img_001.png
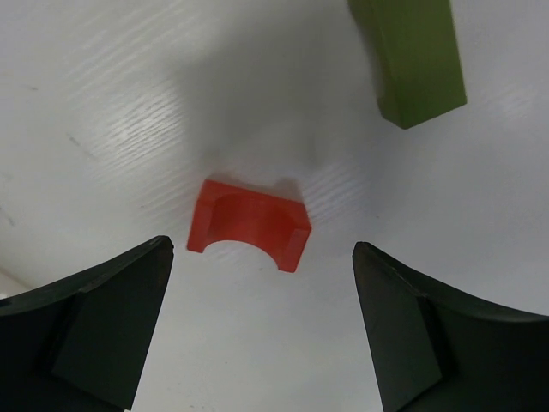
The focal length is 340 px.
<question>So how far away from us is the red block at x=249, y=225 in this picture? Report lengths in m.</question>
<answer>It's about 0.189 m away.</answer>
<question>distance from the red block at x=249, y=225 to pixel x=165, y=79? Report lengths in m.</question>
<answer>About 0.086 m.</answer>
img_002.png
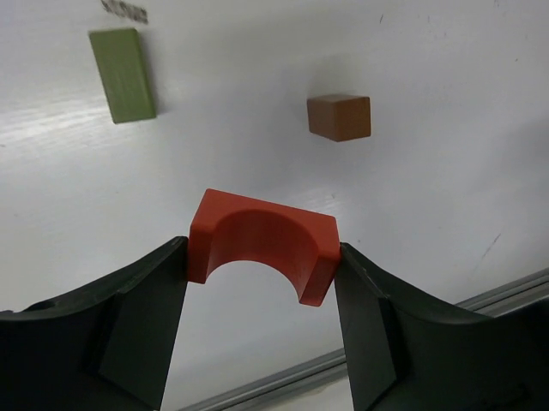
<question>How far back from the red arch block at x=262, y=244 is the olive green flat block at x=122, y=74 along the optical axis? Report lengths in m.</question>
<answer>It's 0.074 m deeper.</answer>
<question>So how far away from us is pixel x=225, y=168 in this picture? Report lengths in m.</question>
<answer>About 0.298 m from the camera.</answer>
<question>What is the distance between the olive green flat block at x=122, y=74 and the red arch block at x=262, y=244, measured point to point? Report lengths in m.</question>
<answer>Roughly 0.164 m.</answer>
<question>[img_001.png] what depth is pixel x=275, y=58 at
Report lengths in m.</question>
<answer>Depth: 0.161 m.</answer>
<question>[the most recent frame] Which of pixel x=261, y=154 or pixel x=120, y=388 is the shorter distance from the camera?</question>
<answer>Going with pixel x=120, y=388.</answer>
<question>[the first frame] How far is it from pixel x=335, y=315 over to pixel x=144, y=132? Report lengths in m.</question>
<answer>Approximately 0.171 m.</answer>
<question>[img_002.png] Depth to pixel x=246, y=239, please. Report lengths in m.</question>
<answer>Approximately 0.150 m.</answer>
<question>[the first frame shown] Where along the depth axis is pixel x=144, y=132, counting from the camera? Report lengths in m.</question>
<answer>Looks like 0.174 m.</answer>
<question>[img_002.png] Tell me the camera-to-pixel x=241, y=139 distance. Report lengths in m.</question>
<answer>Estimated at 0.293 m.</answer>
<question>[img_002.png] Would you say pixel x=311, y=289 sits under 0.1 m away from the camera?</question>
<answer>No</answer>
